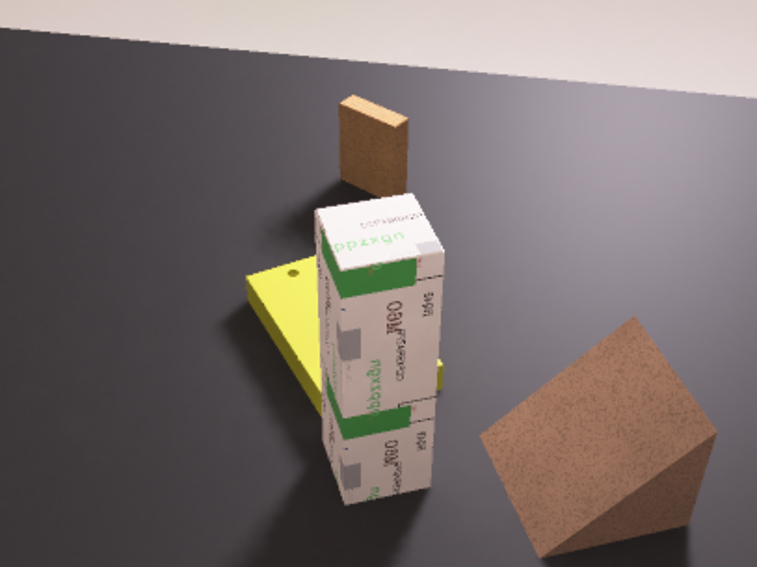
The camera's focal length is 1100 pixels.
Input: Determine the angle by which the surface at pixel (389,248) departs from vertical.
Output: 90 degrees
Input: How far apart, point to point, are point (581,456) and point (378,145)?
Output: 37 centimetres
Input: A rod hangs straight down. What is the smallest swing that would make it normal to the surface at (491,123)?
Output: 0 degrees
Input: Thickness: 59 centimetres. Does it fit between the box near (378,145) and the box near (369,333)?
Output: no
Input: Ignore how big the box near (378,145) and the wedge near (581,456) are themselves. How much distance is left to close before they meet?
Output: 29 centimetres
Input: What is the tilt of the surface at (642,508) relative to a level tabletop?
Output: 90 degrees
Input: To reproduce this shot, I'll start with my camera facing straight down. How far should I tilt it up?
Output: 50 degrees
